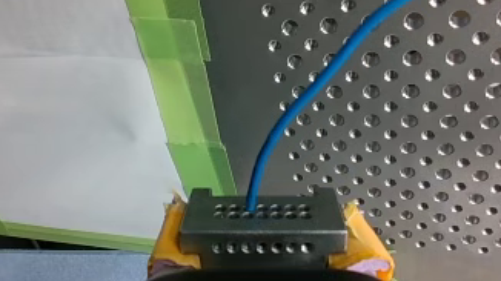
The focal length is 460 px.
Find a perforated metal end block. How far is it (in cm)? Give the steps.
Pixel: (285, 237)
Edges: (182, 228), (345, 228)
Apparent span = 345 - 182 = 163 px
True span ≈ 3.9 cm
Distance from the camera = focal length · true span / apparent span = 460 · 3.9 / 163 = 11.0 cm
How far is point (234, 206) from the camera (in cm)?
12.0
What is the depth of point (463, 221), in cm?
30.8
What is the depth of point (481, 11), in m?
0.212
